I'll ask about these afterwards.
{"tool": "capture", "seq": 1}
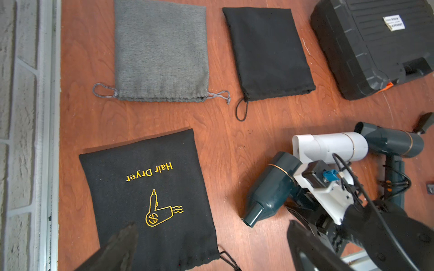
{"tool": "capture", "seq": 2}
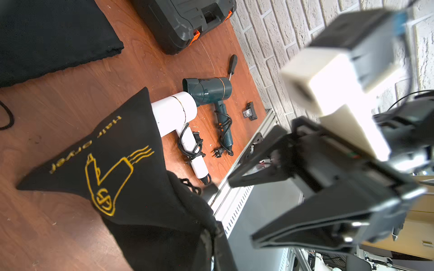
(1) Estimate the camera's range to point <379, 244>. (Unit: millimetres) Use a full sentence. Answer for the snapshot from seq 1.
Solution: The image puts point <379, 244> at a depth of 189 mm.
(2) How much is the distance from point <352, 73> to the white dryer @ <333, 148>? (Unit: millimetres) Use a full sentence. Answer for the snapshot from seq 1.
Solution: The segment joining point <352, 73> and the white dryer @ <333, 148> has a length of 209 mm.
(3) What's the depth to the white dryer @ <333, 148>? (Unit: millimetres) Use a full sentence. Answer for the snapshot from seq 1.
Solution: The white dryer @ <333, 148> sits 326 mm from the camera.
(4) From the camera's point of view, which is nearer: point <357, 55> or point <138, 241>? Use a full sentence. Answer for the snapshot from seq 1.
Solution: Looking at point <357, 55> and point <138, 241>, the camera sits closer to point <138, 241>.
